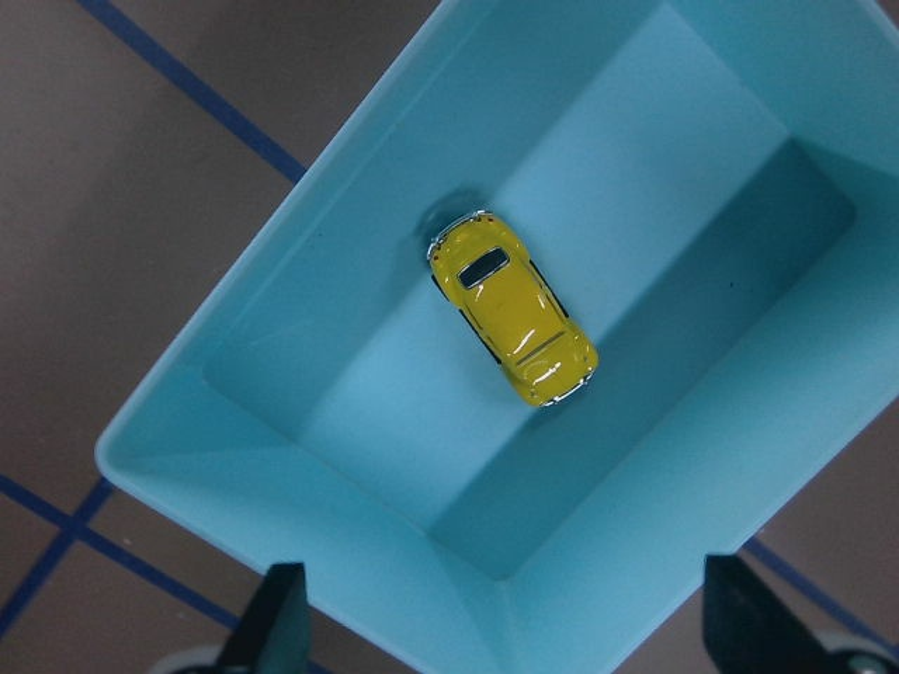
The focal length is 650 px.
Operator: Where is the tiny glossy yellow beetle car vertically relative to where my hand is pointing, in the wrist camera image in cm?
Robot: up: 7.5 centimetres
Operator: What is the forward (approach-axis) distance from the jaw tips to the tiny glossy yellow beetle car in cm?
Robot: 15.8 centimetres
